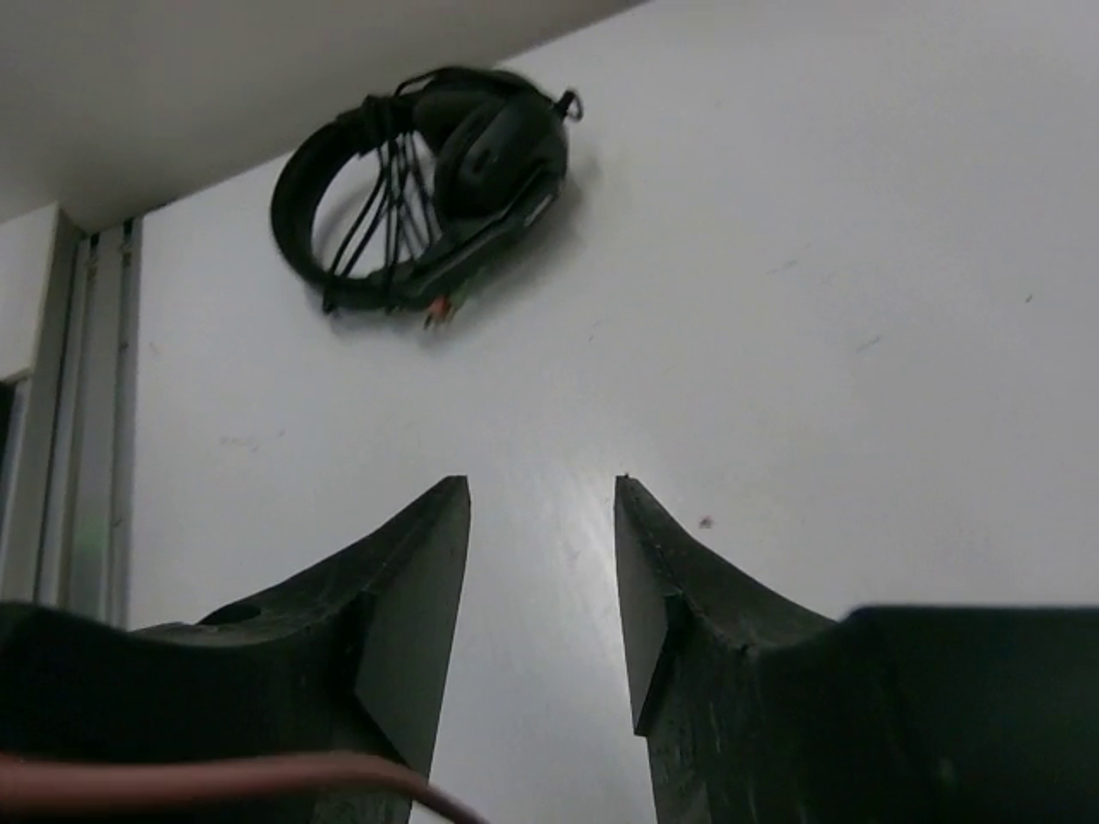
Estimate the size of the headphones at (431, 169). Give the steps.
Actual span ≈ 16.7 cm
Endpoints: (320, 288), (519, 75)
Span in the image = sqrt((519 - 320)^2 + (288 - 75)^2) = 291 px
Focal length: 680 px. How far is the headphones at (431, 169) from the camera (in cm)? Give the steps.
Depth = focal length * actual span / span in the image = 680 * 16.7 / 291 = 39.0 cm
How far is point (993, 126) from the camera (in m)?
0.381
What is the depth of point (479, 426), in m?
0.343
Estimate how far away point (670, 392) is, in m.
0.330
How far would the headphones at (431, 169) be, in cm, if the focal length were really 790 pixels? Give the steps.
Depth = focal length * actual span / span in the image = 790 * 16.7 / 291 = 45.3 cm
